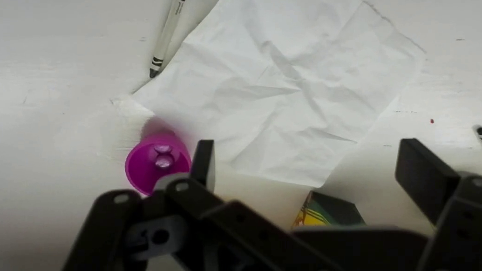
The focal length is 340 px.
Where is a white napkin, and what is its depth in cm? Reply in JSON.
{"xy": [294, 64], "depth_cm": 31.8}
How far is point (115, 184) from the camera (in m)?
0.353
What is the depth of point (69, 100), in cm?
31.7
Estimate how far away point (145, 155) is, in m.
0.329
